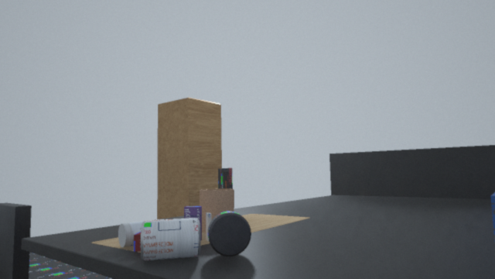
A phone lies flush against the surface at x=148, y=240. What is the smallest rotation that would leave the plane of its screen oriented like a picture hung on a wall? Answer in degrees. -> 8
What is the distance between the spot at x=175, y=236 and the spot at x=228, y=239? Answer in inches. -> 4
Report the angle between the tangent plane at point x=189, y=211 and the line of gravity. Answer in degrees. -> 0
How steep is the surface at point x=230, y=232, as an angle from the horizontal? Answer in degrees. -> 90
